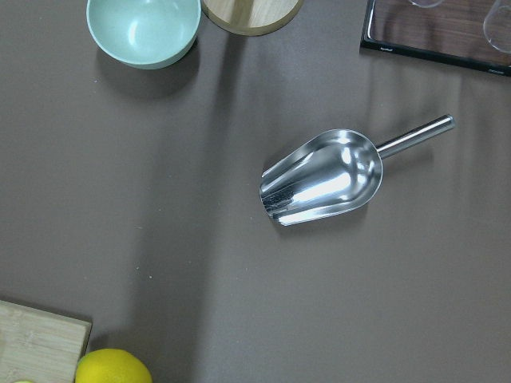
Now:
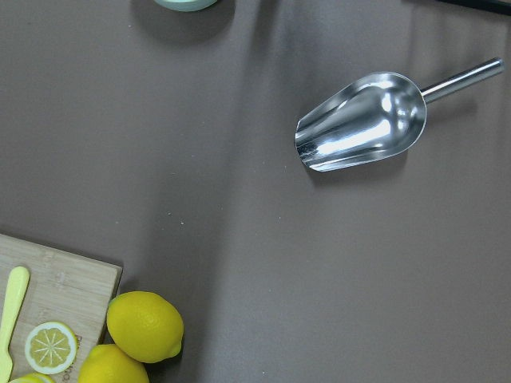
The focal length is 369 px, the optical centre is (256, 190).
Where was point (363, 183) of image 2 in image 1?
[327, 232]
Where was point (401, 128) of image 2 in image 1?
[360, 181]
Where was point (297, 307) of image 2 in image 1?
[265, 357]
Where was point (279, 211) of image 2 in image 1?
[246, 262]
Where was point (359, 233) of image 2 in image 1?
[324, 282]
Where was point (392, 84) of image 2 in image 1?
[350, 140]
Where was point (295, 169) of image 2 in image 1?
[261, 220]
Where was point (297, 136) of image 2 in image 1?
[262, 188]
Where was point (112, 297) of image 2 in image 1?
[82, 355]
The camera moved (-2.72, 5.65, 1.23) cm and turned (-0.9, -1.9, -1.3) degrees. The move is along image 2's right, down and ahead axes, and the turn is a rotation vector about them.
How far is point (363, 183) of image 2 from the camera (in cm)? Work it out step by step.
Same point in image 1: (327, 232)
Lens distortion: small
With the camera's turn undone = (327, 232) rotated by (0.9, 1.9, 1.3) degrees = (339, 228)
Shift in y = 228 - 183 = 45 px
Pixels from centre = 228 - 190 = 38 px
Depth = (focal length * move down - pixels from centre * move ahead) / shift = (369 * 5.65 - 38 * 1.23) / 45 = (2084.85 - 46.74) / 45 = 2038.11 / 45 = 45.3 cm
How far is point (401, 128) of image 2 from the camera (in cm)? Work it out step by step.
Same point in image 1: (360, 181)
Lens distortion: small
With the camera's turn undone = (360, 181) rotated by (0.9, 1.9, 1.3) degrees = (374, 178)
Shift in y = 178 - 128 = 50 px
Pixels from centre = 178 - 190 = -12 px
Depth = (focal length * move down - pixels from centre * move ahead) / shift = (369 * 5.65 - (-12) * 1.23) / 50 = (2084.85 - (-14.76)) / 50 = 2099.61 / 50 = 42.0 cm
